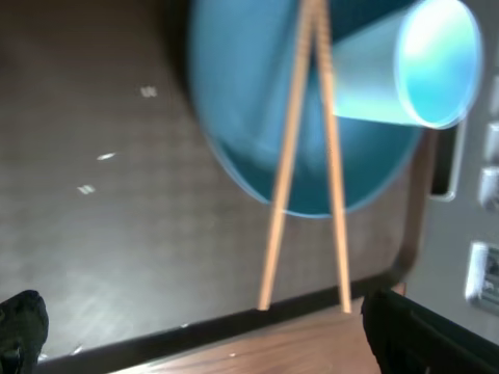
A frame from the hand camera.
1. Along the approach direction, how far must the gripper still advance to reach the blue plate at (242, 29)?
~19.3 cm
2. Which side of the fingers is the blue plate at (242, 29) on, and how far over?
right by 2.9 cm
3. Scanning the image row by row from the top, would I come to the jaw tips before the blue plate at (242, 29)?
no
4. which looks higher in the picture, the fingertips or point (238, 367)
the fingertips
